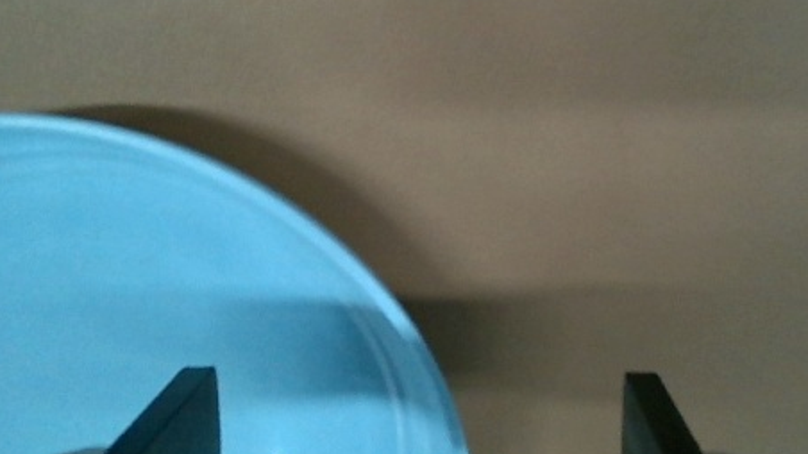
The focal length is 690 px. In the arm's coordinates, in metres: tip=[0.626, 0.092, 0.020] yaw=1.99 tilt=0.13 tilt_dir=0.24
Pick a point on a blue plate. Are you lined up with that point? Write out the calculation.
Blue plate: at (81, 260)
Spot straight below the gripper: (427, 384)
Gap right in the picture ~ -0.088 m
Gap up in the picture ~ 0.027 m
Picture right, in the arm's axes = (cos(yaw), sin(yaw)) = (cos(1.99), sin(1.99)) = (-0.407, 0.913)
Picture up, in the arm's axes = (-sin(yaw), cos(yaw)) = (-0.913, -0.407)
Move = gap right * picture right + gap up * picture up = -0.088 * (-0.407, 0.913) + 0.027 * (-0.913, -0.407) = (0.011, -0.091) m
New position = tip + move = (0.626, 0.092) + (0.011, -0.091) = (0.637, 0.001) m
Length of the move = sqrt(0.011**2 + (-0.091)**2) = 0.092 m
Lined up (within 0.02 m)? 0.092 >= 0.02, so no
